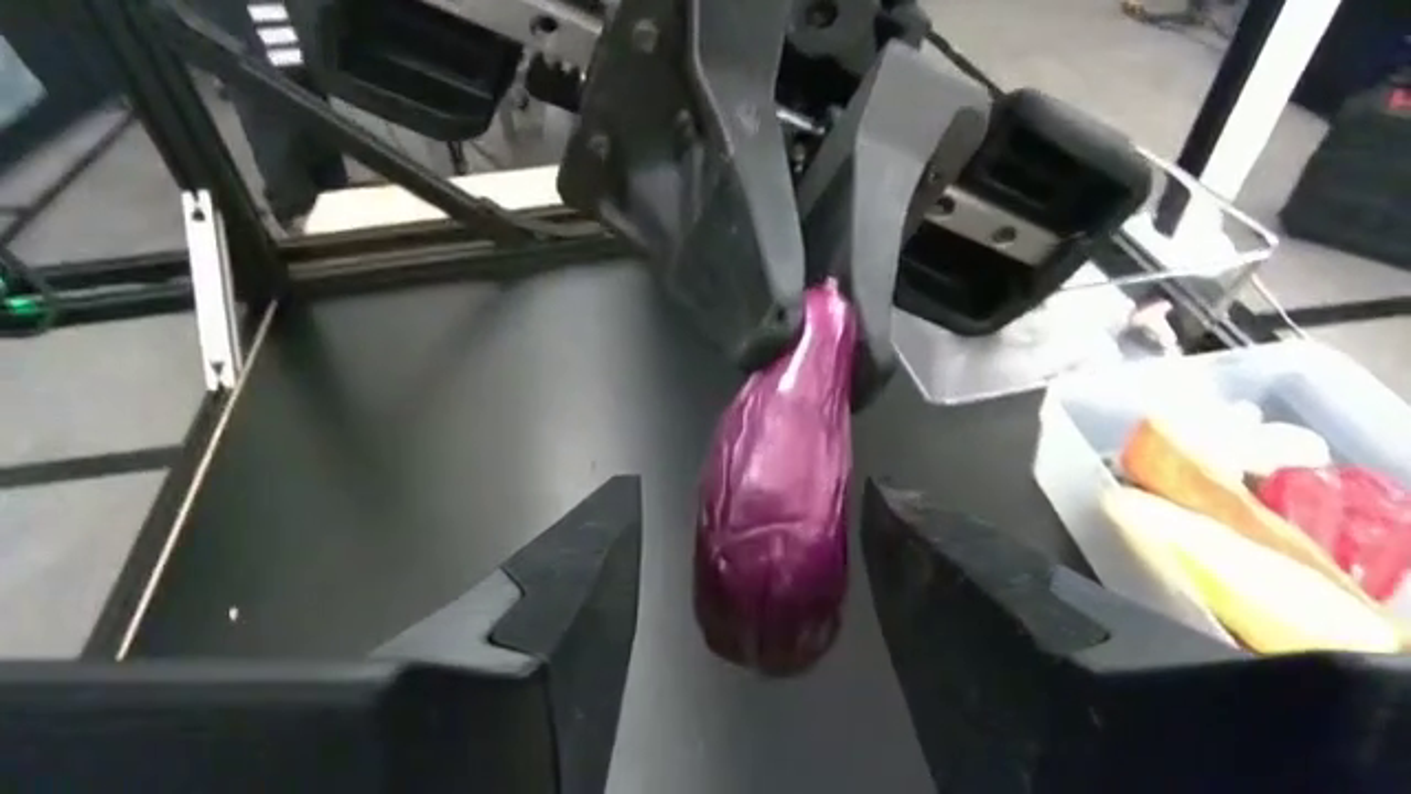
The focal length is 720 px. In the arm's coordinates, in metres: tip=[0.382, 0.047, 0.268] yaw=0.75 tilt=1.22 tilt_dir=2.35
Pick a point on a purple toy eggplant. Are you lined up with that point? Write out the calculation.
Purple toy eggplant: pixel (777, 530)
Going straight down, the gripper lands at: (771, 518)
Error right in the picture ≈ 0.000 m
Error up in the picture ≈ -0.013 m
Picture right, in the arm's axes = (cos(yaw), sin(yaw)) = (cos(0.75), sin(0.75)) = (0.732, 0.682)
Picture up, in the arm's axes = (-sin(yaw), cos(yaw)) = (-0.682, 0.732)
Move = error right × picture right + error up × picture up = 0.000 × (0.732, 0.682) + (-0.013) × (-0.682, 0.732) = (0.009, -0.010) m
Target = tip + move = (0.382, 0.047) + (0.009, -0.010) = (0.391, 0.037) m
Length of the move = √(0.009² + (-0.010)²) = 0.013 m
Lined up (within 0.02 m)? 0.013 < 0.02, so yes
